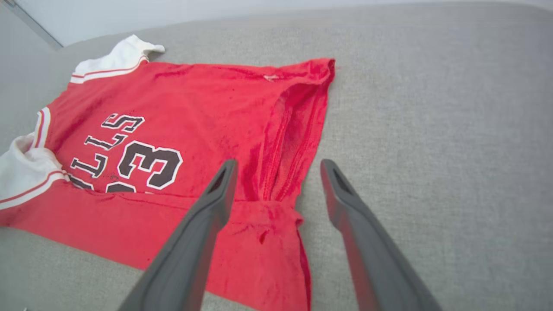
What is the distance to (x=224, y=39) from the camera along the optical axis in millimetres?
341

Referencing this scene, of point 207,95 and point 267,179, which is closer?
point 267,179

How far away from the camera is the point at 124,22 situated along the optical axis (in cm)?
65.6

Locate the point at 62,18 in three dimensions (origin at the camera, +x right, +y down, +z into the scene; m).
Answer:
(-0.740, -0.469, 0.685)

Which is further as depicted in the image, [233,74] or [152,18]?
[152,18]

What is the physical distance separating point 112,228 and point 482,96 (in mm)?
390

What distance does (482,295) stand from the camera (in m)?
0.134

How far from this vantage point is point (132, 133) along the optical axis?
0.838 ft

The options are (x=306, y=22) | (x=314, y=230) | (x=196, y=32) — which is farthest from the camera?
(x=196, y=32)

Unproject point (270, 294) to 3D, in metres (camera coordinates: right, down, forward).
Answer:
(-0.004, 0.103, 0.151)

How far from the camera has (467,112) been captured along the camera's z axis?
195mm

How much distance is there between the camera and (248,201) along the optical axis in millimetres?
180

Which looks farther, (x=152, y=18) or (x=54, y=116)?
(x=152, y=18)

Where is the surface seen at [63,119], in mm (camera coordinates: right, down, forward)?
(-297, -47, 283)

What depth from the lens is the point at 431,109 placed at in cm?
20.2

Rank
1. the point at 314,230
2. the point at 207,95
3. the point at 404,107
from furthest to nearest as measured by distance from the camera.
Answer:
the point at 207,95
the point at 404,107
the point at 314,230

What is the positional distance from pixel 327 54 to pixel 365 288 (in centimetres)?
27.1

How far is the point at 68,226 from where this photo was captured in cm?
21.4

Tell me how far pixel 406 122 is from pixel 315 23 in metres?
0.217

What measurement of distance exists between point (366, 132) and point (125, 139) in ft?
0.903

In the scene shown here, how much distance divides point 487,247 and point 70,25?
3.866 ft

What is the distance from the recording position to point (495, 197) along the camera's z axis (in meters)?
0.157
